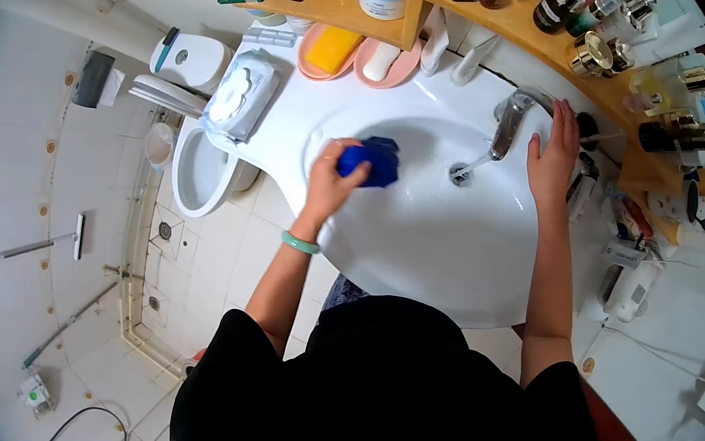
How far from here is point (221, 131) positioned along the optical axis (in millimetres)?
500

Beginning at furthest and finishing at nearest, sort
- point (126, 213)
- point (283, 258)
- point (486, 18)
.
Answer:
point (126, 213) > point (283, 258) > point (486, 18)

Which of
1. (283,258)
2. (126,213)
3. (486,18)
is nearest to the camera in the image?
(486,18)

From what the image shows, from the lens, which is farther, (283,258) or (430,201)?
(430,201)

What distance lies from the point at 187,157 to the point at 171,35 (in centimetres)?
63.6

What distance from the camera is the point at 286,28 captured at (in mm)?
506

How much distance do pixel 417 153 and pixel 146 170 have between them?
5.107 feet

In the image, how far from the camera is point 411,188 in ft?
2.181

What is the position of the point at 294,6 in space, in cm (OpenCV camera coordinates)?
(-9.1, -32.4, 32.8)

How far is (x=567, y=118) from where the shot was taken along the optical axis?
307 mm

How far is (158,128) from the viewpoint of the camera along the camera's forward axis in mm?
1253

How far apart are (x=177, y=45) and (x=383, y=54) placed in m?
0.741

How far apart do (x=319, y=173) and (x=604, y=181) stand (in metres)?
0.662

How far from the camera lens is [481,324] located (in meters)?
0.546

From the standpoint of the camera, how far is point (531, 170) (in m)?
0.349

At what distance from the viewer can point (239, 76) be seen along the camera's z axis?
0.472 meters

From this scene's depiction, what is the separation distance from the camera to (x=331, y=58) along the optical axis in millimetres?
464

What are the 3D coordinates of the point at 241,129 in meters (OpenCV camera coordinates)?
(-0.223, -0.181, 0.507)

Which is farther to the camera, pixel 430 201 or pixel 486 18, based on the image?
pixel 430 201

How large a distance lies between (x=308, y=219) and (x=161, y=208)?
1729mm

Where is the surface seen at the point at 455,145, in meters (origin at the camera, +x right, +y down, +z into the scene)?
(0.258, -0.188, 0.651)

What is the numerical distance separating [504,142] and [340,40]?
359mm
